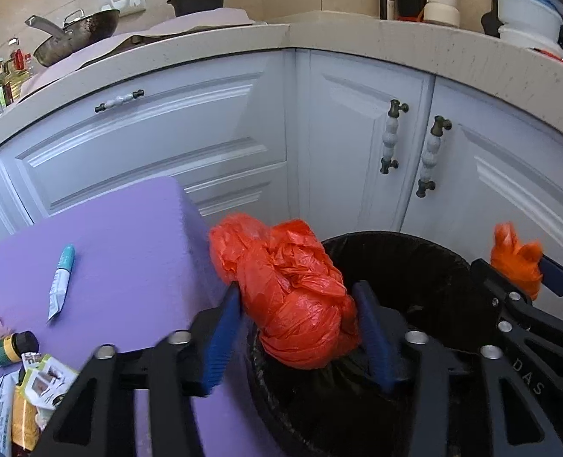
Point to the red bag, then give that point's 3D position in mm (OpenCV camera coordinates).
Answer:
[290, 292], at (3, 25, 102)

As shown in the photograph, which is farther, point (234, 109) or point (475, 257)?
point (234, 109)

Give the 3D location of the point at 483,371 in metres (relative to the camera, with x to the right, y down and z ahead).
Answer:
(0.056, 0.041, 0.050)

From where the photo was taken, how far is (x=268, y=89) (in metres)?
0.569

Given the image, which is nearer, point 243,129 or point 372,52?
point 372,52

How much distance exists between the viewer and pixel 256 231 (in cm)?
12.5

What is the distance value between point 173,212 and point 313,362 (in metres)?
0.202

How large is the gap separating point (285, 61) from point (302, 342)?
0.620m

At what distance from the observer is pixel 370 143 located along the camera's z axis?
16.27 inches

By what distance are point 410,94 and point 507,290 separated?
11.66 inches

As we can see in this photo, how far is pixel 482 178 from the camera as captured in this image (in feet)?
0.785

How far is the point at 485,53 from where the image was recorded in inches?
5.83

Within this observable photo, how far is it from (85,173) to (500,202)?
785 millimetres

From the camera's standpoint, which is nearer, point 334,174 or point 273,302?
point 273,302

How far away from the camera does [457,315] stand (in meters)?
0.268

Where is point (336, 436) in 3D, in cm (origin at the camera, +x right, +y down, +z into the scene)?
(6.1, 25.3, 24.0)

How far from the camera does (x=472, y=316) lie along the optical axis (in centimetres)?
24.5

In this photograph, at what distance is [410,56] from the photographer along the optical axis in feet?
0.786
